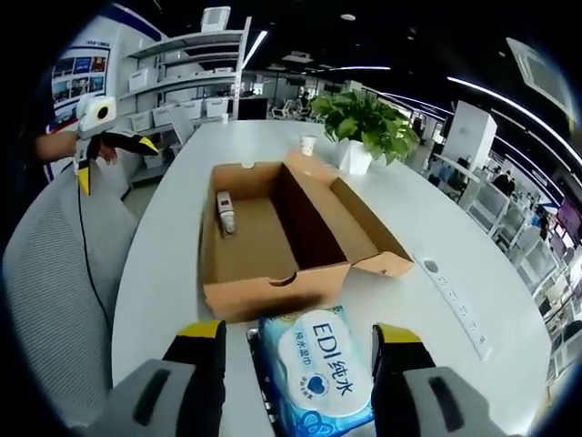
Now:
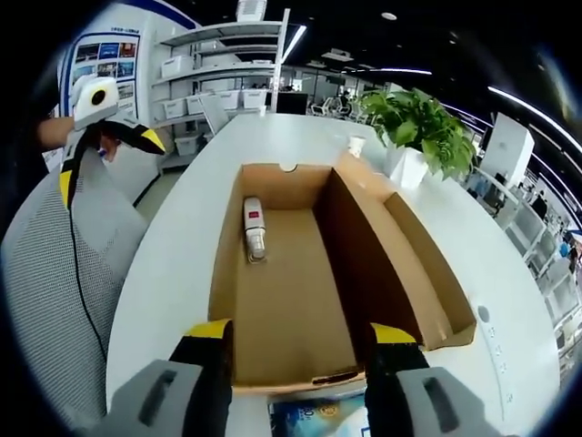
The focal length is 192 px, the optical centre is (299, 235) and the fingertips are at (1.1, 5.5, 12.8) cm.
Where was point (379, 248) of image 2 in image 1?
[321, 221]
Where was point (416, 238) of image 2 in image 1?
[358, 211]
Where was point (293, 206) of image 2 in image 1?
[254, 194]
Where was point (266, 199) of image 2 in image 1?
[233, 191]
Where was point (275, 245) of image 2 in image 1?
[242, 223]
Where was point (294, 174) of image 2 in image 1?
[253, 170]
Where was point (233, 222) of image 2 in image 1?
[211, 205]
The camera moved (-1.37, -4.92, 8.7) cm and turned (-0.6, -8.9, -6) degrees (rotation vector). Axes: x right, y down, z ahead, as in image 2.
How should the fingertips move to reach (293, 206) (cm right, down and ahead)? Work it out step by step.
Match in image 1: (254, 194)
Lens distortion: small
Corrected for the turn = (254, 194) rotated by (0.6, 8.9, 6) degrees = (289, 190)
Parallax in y = 190 - 206 = -16 px
Pixels from centre = 190 - 235 = -45 px
Depth = (focal length · move down - pixels from centre · move ahead) / parallax = (192 · (-4.92) - (-45) · 8.7) / (-16) = (-944.64 - (-391.5)) / (-16) = -553.14 / (-16) = 34.6 cm
Right of the camera = (x - centre x) · depth / focal length = (293 - 299) · 34.6 / 192 = -1.1 cm
Down from the camera = (y - centre y) · depth / focal length = (206 - 235) · 34.6 / 192 = -5.2 cm
Offset = (right, down, depth) - fingertips = (-1.1, -5.2, 34.6) - (1.1, 5.5, 12.8) = (-2.2, -10.7, 21.8) cm
Would closing now pinch that exact spot? no
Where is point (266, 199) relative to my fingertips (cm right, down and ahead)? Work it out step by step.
Match in image 1: (233, 191)
Lens distortion: too large to triangulate
Estimated depth ≈ 32.8 cm
Right of the camera = (x - centre x) · depth / focal length = (266 - 299) · 32.8 / 192 = -5.6 cm
Down from the camera = (y - centre y) · depth / focal length = (199 - 235) · 32.8 / 192 = -6.1 cm
Offset = (right, down, depth) - fingertips = (-5.6, -6.1, 32.8) - (1.1, 5.5, 12.8) = (-6.7, -11.6, 20.0) cm
Would closing now pinch that exact spot? no
